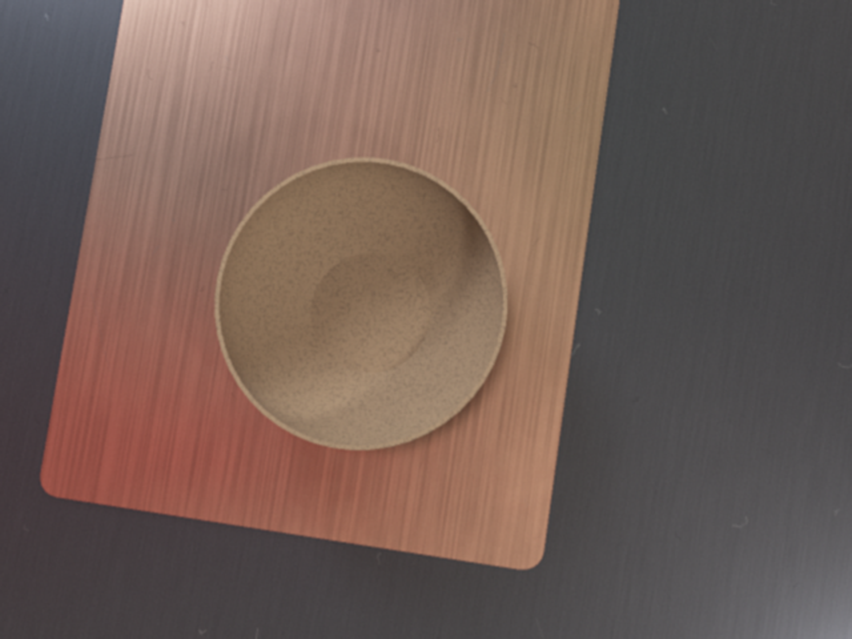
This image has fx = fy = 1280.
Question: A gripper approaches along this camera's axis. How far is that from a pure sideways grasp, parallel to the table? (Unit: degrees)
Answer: 82

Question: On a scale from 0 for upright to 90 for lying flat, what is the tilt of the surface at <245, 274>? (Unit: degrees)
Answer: 33

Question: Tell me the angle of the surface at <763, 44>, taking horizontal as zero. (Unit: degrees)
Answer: 0

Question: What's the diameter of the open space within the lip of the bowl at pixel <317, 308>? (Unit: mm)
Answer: 122

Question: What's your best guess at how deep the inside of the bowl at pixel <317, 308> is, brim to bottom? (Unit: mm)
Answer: 40

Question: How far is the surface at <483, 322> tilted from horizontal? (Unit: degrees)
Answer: 48

